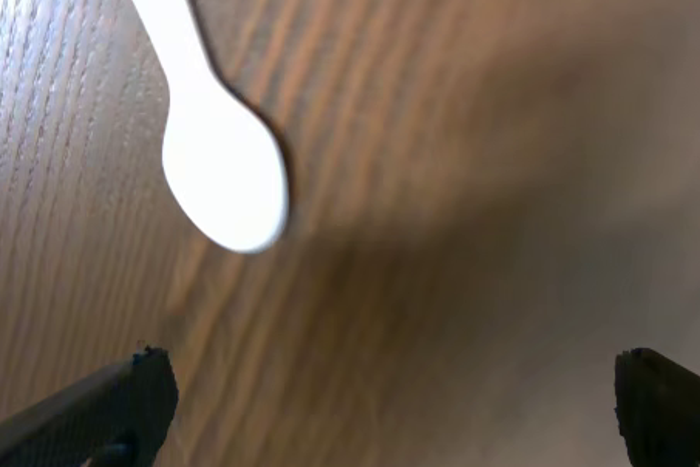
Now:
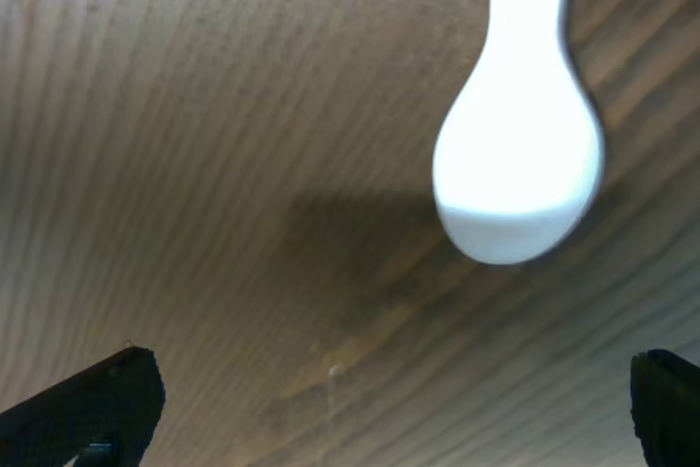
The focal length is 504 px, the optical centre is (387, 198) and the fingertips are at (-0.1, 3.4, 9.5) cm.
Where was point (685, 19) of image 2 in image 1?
[289, 49]
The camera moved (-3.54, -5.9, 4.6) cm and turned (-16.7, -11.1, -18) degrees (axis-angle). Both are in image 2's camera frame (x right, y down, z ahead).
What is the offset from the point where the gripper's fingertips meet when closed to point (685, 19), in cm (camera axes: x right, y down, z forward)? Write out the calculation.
Match in image 1: (289, 49)
Lens distortion: small
Corrected for the turn = (289, 49) rotated by (16.7, 11.1, 18) degrees = (463, -138)
Shift in x = 463 − 685 = -222 px
Pixels from centre = 463 − 387 = 76 px
Depth = (focal length × move right − pixels from centre × move ahead) / shift = (504 × (-3.54) − 76 × 4.6) / (-222) = (-1784.16 − 349.6) / (-222) = -2133.76 / (-222) = 9.6 cm
Right of the camera = (x − centre x) × depth / focal length = (685 − 387) × 9.6 / 504 = 5.7 cm
Down from the camera = (y − centre y) × depth / focal length = (19 − 198) × 9.6 / 504 = -3.4 cm
Offset = (right, down, depth) − fingertips = (5.7, -3.4, 9.6) − (-0.1, 3.4, 9.5) = (5.8, -6.8, 0.1) cm
If I closed now, would that point be between the fingertips? no
